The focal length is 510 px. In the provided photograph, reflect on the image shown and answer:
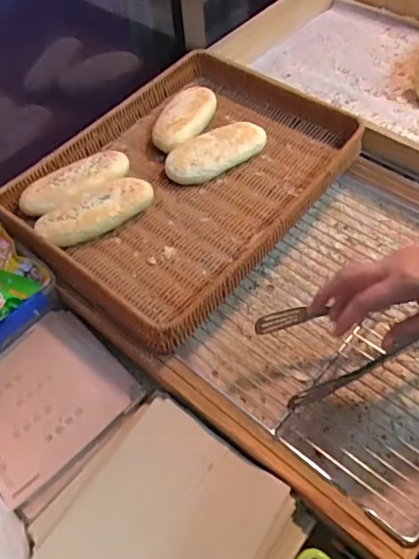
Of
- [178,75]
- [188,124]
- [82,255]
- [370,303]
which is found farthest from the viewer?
[178,75]

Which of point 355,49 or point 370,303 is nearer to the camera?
point 370,303

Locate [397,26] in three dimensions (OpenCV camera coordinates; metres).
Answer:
(0.349, -0.470, 0.927)

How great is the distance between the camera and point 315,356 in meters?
0.596

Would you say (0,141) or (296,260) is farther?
(0,141)

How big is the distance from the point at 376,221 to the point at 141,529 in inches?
18.01

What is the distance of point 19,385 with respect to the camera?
1.858 ft

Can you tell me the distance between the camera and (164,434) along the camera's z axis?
0.511 meters

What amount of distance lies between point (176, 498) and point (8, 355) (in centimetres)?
25.6

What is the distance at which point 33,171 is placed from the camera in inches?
26.21

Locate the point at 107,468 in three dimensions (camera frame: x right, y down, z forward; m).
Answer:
(-0.100, 0.185, 0.500)

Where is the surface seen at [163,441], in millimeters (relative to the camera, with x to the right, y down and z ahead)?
(-46, 161, 508)

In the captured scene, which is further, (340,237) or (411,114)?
(411,114)

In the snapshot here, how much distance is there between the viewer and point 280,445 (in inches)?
19.21

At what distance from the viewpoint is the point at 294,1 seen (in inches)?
35.50

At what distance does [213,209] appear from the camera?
65.8 centimetres

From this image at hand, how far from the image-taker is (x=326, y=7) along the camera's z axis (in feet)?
3.264

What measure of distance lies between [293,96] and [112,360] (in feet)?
1.439

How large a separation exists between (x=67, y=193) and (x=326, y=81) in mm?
516

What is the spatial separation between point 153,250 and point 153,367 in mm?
152

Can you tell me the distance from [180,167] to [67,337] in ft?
0.855

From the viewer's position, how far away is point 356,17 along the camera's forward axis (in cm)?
97.6

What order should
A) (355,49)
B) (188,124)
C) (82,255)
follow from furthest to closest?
(355,49)
(188,124)
(82,255)
